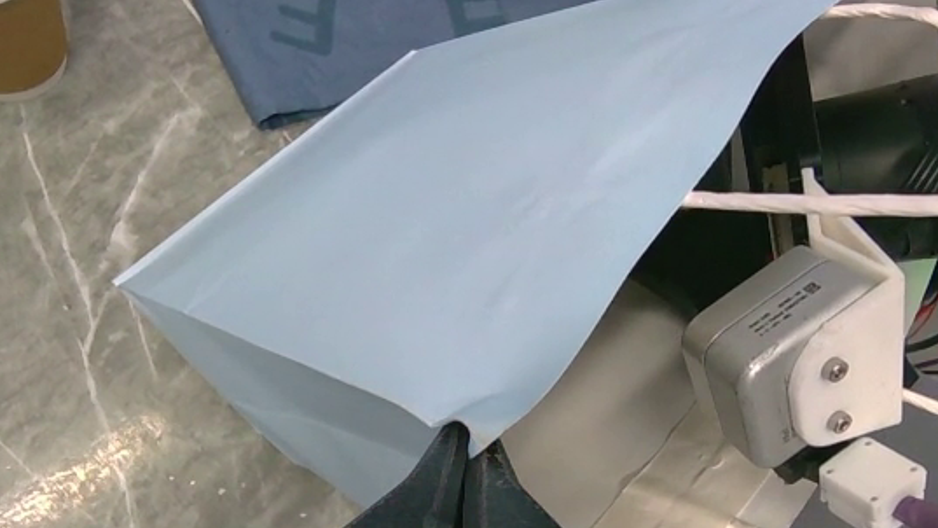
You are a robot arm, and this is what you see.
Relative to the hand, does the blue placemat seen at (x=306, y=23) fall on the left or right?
Looks like left.
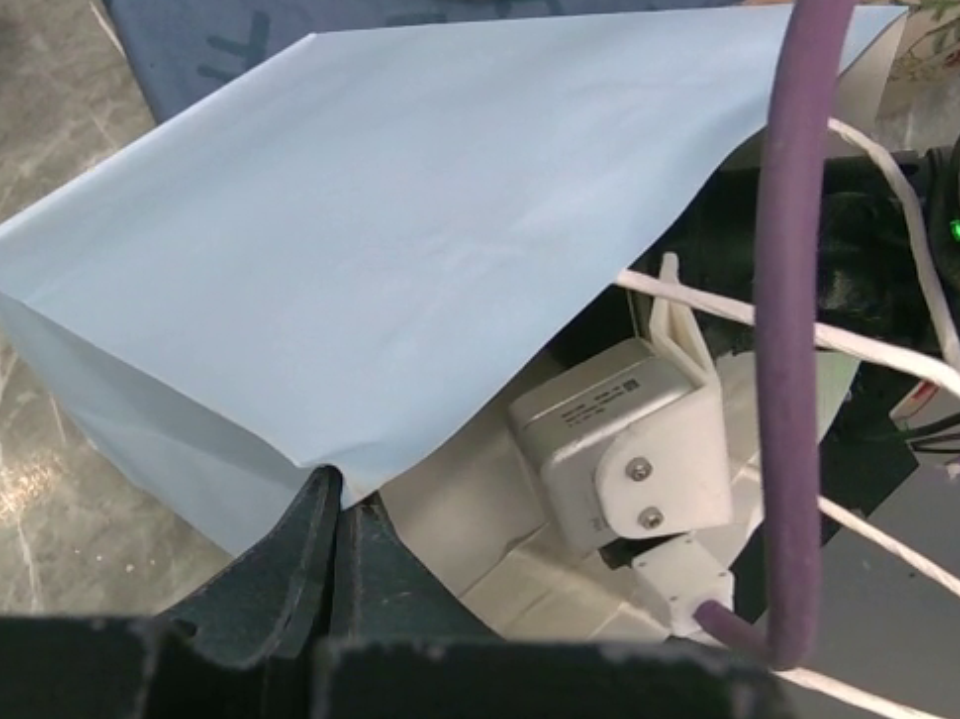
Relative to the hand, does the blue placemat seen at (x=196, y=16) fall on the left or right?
Looks like left.
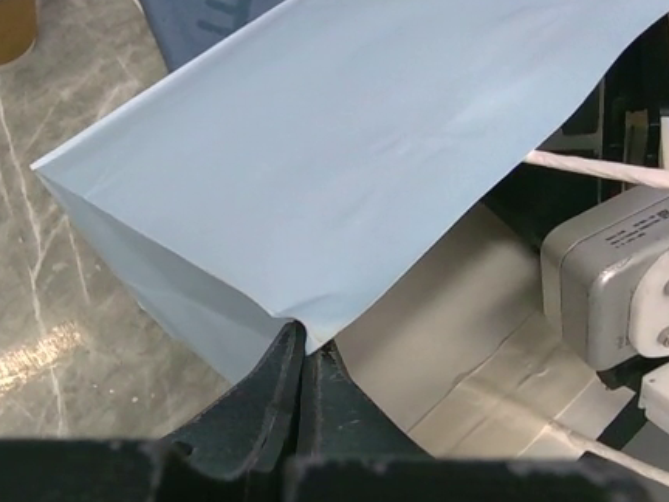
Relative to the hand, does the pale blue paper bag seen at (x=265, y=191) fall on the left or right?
Looks like left.
